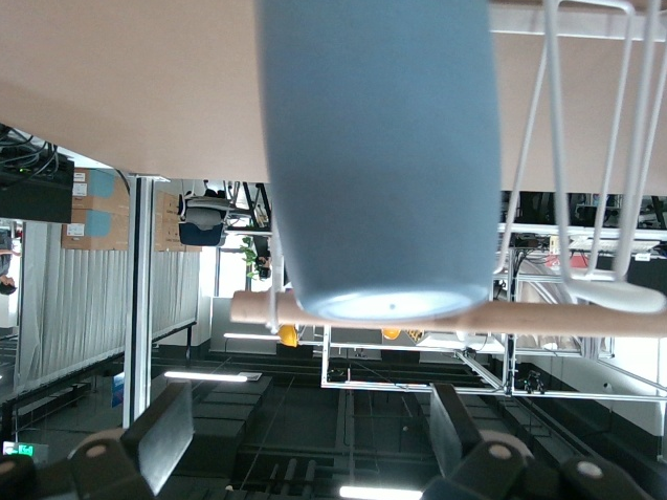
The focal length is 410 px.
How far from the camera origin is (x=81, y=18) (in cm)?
27.2

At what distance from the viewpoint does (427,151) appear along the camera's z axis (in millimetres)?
84

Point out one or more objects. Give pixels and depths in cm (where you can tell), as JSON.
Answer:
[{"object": "cup", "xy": [377, 156], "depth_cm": 8.4}, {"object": "wooden rod", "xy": [564, 316], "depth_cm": 16.3}, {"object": "wire prong", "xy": [560, 155]}]

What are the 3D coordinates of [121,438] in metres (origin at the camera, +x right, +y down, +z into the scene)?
(-0.060, 0.053, 0.114)

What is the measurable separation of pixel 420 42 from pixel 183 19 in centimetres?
24.4

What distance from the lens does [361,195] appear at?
0.085 metres

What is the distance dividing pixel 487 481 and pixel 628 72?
34.9cm

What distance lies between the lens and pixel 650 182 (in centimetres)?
67.8

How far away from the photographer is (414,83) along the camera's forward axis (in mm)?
83

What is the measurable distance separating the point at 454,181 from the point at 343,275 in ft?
0.102

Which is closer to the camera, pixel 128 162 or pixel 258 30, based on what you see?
pixel 258 30

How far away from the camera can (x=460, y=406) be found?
13.0 cm

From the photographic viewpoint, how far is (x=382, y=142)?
84 millimetres

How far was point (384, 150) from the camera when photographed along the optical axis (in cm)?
8.4

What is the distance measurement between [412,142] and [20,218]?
812 mm

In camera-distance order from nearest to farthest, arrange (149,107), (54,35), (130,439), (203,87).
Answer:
(130,439) → (54,35) → (203,87) → (149,107)

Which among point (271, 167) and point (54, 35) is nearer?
point (271, 167)

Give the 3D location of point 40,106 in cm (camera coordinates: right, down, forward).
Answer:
(-32.3, -15.8, 44.8)
